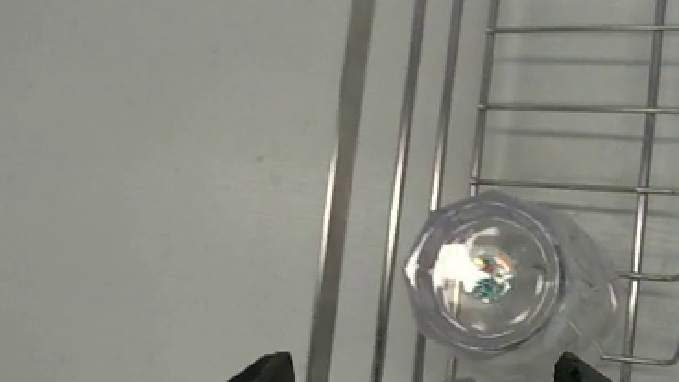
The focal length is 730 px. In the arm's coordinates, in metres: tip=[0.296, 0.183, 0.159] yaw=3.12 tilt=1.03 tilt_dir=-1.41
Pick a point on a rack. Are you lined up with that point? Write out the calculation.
Rack: at (349, 281)
Spot straight below the gripper: (475, 360)
Gap right in the image ≈ -0.077 m
Gap up in the image ≈ 0.034 m
Image right, in the arm's axes = (cos(yaw), sin(yaw)) = (cos(3.12), sin(3.12)) = (-1.000, 0.022)
Image up, in the arm's axes = (-sin(yaw), cos(yaw)) = (-0.022, -1.000)
Move = gap right * image right + gap up * image up = -0.077 * (-1.000, 0.022) + 0.034 * (-0.022, -1.000) = (0.076, -0.036) m
Target = tip + move = (0.296, 0.183) + (0.076, -0.036) = (0.372, 0.147) m
Length of the move = sqrt(0.076^2 + (-0.036)^2) = 0.084 m
Lined up (within 0.02 m)? 0.084 >= 0.02, so no
